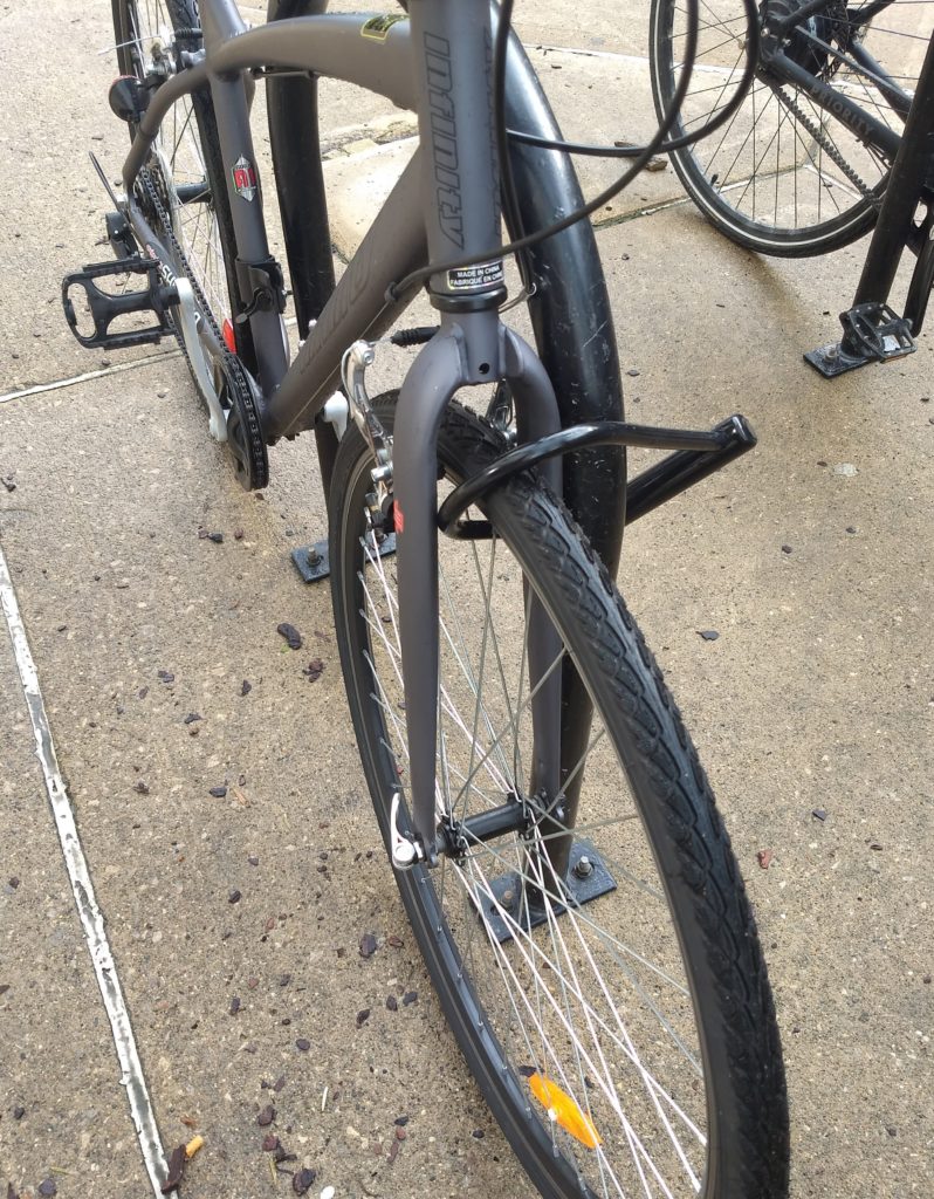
Q: Is the bicycle fork nearer to the camera than the bike rack base plate at x=537, y=912, or the other way round? Answer in a sentence.
A: When the bike rack base plate at x=537, y=912 and the bicycle fork are compared by distance to the camera, the closer is the bicycle fork.
Q: Estimate the distance from the camera to the bicycle chain at x=228, y=361. Measure in feet. A rough figure will do. Answer in a sentence.
A: The estimated depth of the bicycle chain at x=228, y=361 from the camera is 6ft.
Q: Which of the surface at x=633, y=330 and the down tube at x=355, y=306 is at the greater distance from the camera? Answer in a sentence.
A: When the surface at x=633, y=330 and the down tube at x=355, y=306 are compared by camera distance, the farther is the surface at x=633, y=330.
Q: How far from the camera would you say the surface at x=844, y=720 is, in feet? A rough figure will do. Tell me briefly.
A: The camera is separated from the surface at x=844, y=720 by 6ft.
Q: What's the depth to the surface at x=572, y=624, in feet? A rough figure will do. Answer in a sentence.
A: The distance between the lens and the surface at x=572, y=624 is 4ft.
